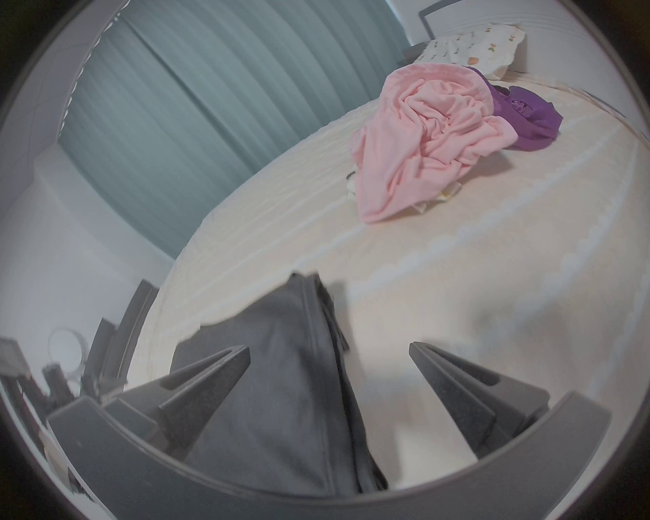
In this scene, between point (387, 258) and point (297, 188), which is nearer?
point (387, 258)

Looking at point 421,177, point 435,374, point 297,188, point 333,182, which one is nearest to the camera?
point 435,374

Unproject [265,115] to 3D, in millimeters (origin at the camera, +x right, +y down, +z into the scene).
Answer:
(-439, -1074, 1035)

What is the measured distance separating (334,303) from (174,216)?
87.61 inches

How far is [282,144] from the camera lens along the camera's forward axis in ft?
3.96

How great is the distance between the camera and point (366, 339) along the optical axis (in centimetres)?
12.4

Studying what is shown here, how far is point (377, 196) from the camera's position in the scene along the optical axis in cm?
17.0

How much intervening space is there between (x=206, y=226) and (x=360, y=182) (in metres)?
1.03

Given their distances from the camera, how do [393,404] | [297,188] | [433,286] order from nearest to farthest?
[393,404], [433,286], [297,188]

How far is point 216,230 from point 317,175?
51.5cm

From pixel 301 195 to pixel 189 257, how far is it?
2.262 ft

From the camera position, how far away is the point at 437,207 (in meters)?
0.16

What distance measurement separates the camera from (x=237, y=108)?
0.96 meters

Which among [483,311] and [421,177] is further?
[421,177]

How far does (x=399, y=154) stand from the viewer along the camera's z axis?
5.89 inches

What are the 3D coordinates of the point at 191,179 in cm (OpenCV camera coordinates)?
(-123.4, -75.1, 129.9)

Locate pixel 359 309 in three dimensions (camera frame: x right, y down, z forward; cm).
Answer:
(2.8, 4.1, 14.3)

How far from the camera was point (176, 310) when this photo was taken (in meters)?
0.41

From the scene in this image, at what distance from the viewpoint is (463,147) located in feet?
0.42

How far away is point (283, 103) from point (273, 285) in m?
1.41

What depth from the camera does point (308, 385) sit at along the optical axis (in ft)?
0.36

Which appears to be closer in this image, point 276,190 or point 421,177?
point 421,177

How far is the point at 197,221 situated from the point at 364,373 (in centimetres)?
213.2
